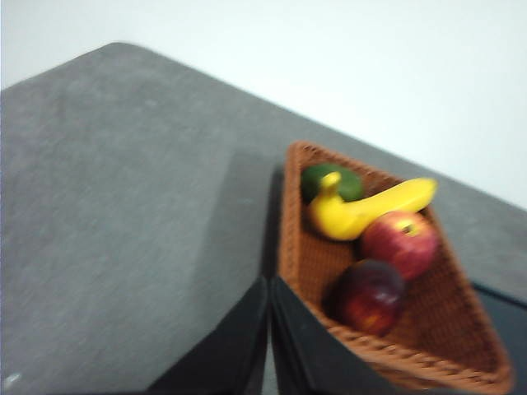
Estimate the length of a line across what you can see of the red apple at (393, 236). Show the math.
Actual size ≈ 6.7 cm
Edge pixels: (376, 219), (426, 269)
Size in the image = √((426 − 376)² + (269 − 219)²) = 71 px
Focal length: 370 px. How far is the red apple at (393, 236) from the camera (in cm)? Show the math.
Distance = focal length × actual size / size in the image = 370 × 6.7 / 71 = 34.9 cm
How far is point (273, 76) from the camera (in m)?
0.695
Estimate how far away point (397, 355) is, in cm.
25.2
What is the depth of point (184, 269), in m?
0.317
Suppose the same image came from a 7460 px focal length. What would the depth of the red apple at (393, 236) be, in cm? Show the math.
Distance = focal length × actual size / size in the image = 7460 × 6.7 / 71 = 704.0 cm
